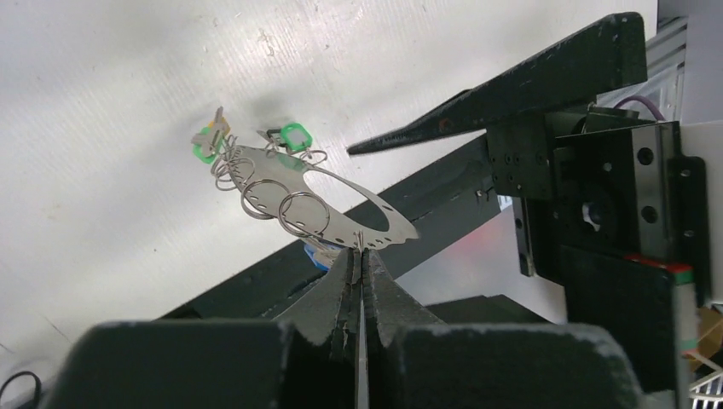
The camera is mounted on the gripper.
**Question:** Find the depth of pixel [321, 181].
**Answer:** About 0.41 m.

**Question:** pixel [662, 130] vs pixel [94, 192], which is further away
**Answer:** Pixel [94, 192].

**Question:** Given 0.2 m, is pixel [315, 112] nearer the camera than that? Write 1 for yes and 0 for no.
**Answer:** 0

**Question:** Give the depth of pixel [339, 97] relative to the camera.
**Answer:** About 0.39 m.

